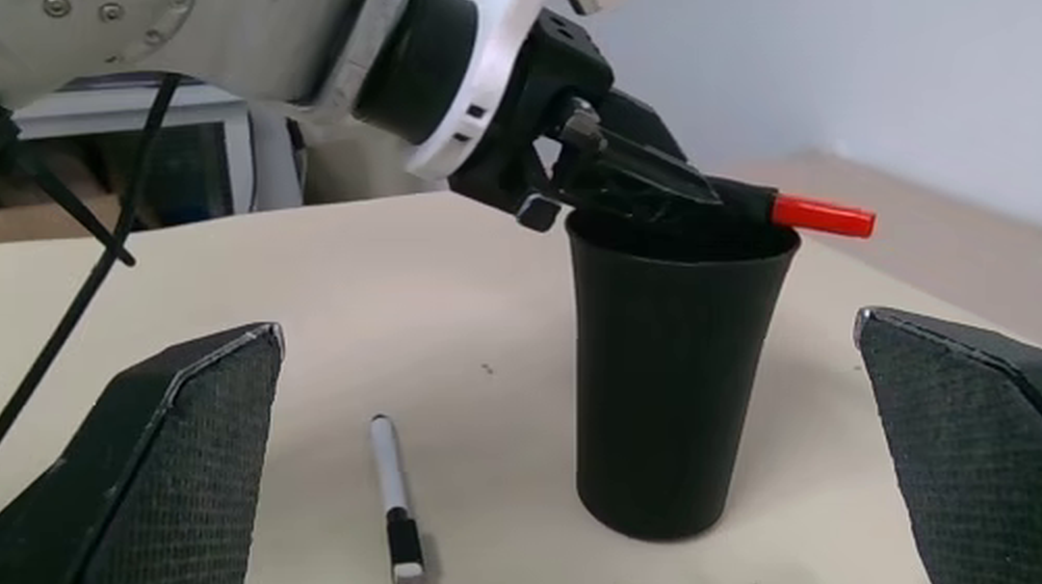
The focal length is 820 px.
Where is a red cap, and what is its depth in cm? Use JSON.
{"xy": [801, 213], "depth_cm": 27.2}
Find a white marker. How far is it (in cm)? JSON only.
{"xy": [404, 539], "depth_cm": 29.1}
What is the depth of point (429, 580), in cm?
28.9
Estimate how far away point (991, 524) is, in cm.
7.5
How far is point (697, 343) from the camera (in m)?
0.26
